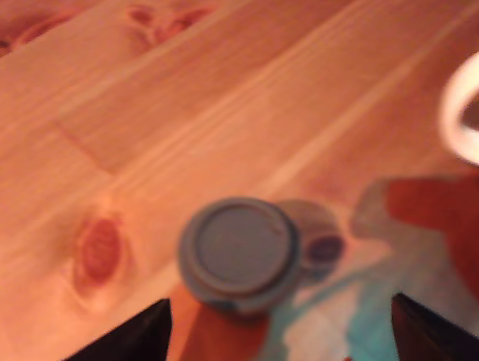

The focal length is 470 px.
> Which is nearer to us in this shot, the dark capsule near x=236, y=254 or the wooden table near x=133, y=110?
Depth-wise, of the dark capsule near x=236, y=254 and the wooden table near x=133, y=110, the nearer is the dark capsule.
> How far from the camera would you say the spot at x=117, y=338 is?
The camera's distance to the spot at x=117, y=338 comes out to 10.3 cm.
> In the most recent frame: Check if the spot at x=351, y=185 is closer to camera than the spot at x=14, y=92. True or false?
true
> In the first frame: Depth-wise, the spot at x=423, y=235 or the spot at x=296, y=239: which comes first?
Of the spot at x=423, y=235 and the spot at x=296, y=239, the one in front from the camera's view is the spot at x=296, y=239.
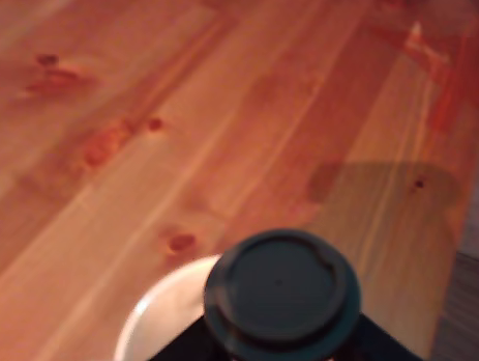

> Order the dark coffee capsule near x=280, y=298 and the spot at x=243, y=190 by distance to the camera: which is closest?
Depth-wise, of the dark coffee capsule near x=280, y=298 and the spot at x=243, y=190, the nearer is the dark coffee capsule near x=280, y=298.
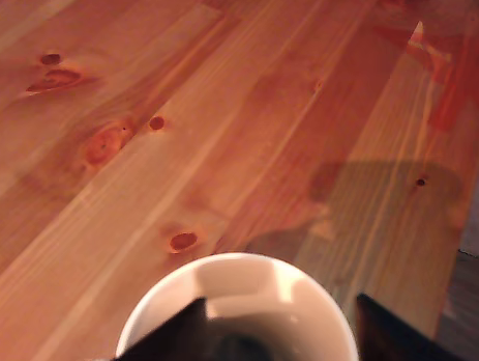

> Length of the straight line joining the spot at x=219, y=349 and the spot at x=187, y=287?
The estimated distance from the spot at x=187, y=287 to the spot at x=219, y=349 is 4.9 cm.
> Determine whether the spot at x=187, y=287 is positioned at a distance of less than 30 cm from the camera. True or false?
true
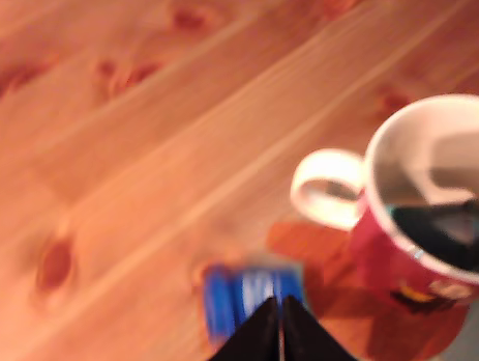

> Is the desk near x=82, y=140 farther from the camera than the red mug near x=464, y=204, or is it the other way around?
Between the desk near x=82, y=140 and the red mug near x=464, y=204, the one lying at greater depth is the desk.
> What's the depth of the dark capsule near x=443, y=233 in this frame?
The dark capsule near x=443, y=233 sits 22.3 cm from the camera.
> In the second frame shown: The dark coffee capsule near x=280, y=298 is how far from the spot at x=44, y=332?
Between the spot at x=44, y=332 and the dark coffee capsule near x=280, y=298, the distance is 18.5 cm.
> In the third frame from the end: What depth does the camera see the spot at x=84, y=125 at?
The spot at x=84, y=125 lies at roughly 33.6 cm from the camera.
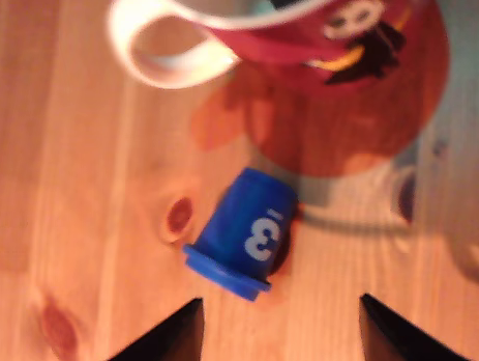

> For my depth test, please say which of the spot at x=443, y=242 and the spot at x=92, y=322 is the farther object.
Of the spot at x=443, y=242 and the spot at x=92, y=322, the more distant from the viewpoint is the spot at x=92, y=322.
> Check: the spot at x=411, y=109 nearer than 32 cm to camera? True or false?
true
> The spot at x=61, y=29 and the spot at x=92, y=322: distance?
From the spot at x=61, y=29 to the spot at x=92, y=322 it is 14.9 cm.
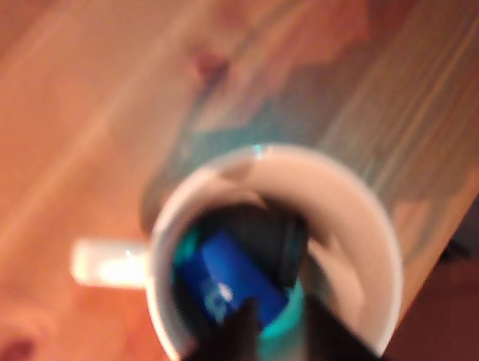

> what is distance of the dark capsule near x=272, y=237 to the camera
In camera coordinates, the dark capsule near x=272, y=237 has a depth of 20.2 cm.
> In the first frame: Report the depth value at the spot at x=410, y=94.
As far as I can tell, the spot at x=410, y=94 is 21.9 cm from the camera.
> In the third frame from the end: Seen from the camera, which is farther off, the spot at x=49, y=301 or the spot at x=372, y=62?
Looking at the spot at x=49, y=301 and the spot at x=372, y=62, the one further back is the spot at x=372, y=62.
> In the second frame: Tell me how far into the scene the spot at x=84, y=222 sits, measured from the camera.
In camera coordinates, the spot at x=84, y=222 has a depth of 28.5 cm.
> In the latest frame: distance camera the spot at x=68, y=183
The scene depth at the spot at x=68, y=183 is 24.0 cm.
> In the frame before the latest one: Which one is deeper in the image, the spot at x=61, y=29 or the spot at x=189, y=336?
Of the spot at x=189, y=336 and the spot at x=61, y=29, the one with the larger depth is the spot at x=61, y=29.
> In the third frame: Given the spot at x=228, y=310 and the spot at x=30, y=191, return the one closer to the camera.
Of the spot at x=228, y=310 and the spot at x=30, y=191, the one in front from the camera's view is the spot at x=228, y=310.
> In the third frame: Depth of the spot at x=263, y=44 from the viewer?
The spot at x=263, y=44 sits 40.8 cm from the camera.
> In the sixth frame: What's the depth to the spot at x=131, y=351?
The spot at x=131, y=351 sits 22.5 cm from the camera.
